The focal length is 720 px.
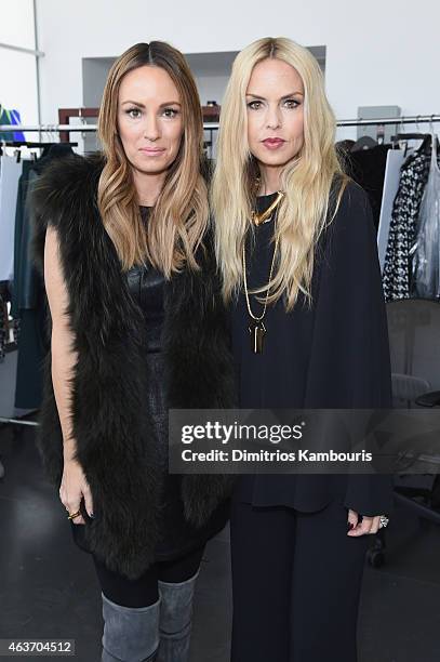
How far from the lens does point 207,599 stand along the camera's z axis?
2.58 meters

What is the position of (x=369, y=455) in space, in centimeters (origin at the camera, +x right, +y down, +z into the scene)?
(31, 26, 150)

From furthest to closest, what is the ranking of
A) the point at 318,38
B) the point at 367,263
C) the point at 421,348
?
the point at 318,38
the point at 421,348
the point at 367,263

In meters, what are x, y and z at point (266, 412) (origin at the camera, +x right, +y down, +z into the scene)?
(0.10, 0.17, 1.52)

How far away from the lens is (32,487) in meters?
3.55

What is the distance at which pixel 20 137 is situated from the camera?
5883 mm

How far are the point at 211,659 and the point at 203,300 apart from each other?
134 cm

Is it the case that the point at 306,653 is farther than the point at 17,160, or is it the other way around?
the point at 17,160

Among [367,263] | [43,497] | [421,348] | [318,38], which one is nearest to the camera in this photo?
[367,263]

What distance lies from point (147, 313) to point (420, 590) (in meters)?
1.77

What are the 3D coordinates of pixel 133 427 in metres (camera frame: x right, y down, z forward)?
(-0.17, 0.19, 1.44)

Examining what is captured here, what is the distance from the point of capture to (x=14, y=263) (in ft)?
11.5

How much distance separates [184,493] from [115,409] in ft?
0.77

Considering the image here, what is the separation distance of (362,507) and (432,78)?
14.9 feet

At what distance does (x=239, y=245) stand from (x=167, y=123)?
0.94ft

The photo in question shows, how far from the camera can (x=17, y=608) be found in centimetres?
248

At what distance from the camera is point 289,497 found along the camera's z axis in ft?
5.04

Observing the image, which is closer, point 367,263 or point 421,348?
point 367,263

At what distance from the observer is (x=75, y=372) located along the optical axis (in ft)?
4.74

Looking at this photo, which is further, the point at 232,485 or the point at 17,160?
the point at 17,160

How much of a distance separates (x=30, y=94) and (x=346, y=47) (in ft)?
9.67

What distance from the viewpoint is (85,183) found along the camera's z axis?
4.84 ft

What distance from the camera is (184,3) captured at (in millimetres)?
5922
